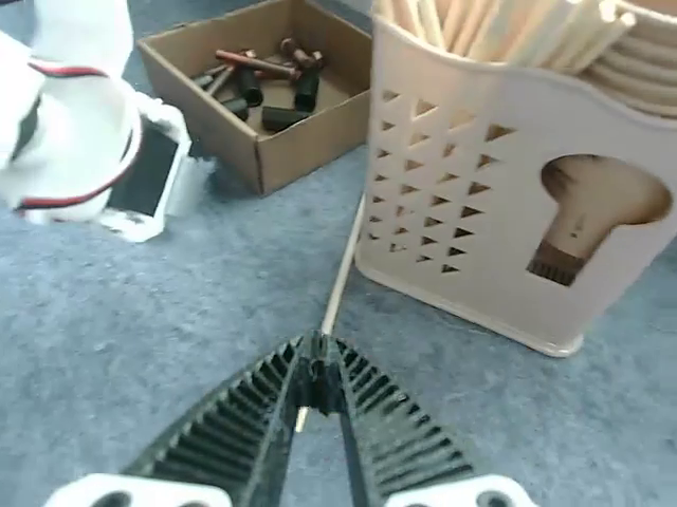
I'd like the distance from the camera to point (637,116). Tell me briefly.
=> From the lens, point (637,116) is about 0.156 meters away.
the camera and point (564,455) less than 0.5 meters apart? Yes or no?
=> Yes
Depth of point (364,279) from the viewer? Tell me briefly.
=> The estimated depth of point (364,279) from the camera is 0.297 meters.
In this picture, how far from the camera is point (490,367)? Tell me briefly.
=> In this image, the depth of point (490,367) is roughly 0.267 meters.
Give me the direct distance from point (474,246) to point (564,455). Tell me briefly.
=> In the real scene, point (474,246) and point (564,455) are separated by 0.114 meters, point to point.
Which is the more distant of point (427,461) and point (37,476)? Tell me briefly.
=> In this photo, of point (427,461) and point (37,476), the more distant one is point (37,476).
